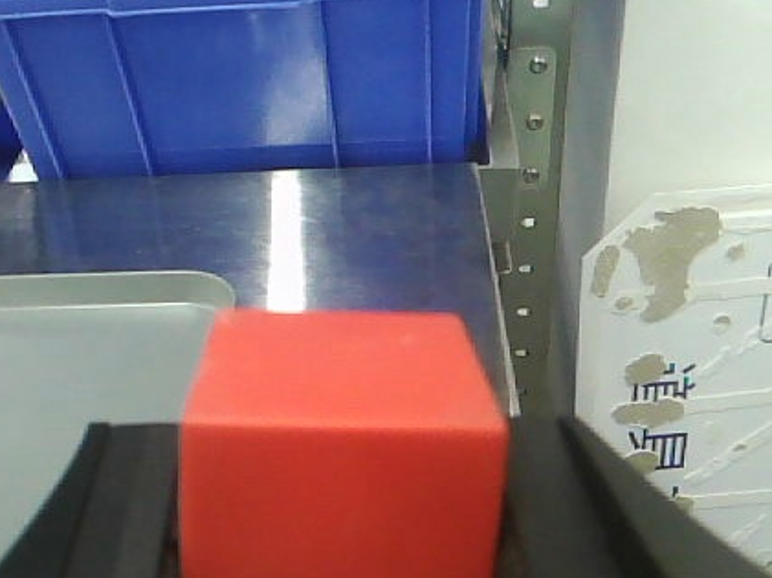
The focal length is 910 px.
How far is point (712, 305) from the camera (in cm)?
86.1
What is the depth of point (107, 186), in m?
0.620
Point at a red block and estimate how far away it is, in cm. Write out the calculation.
Pixel: (345, 432)
Edges: (179, 500), (498, 507)
Apparent size = √((498 − 179)² + (507 − 500)²) = 319 px
Actual size ≈ 3.1 cm
Distance from the camera = focal length × actual size / apparent size = 910 × 3.1 / 319 = 8.8 cm
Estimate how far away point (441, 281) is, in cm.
49.7
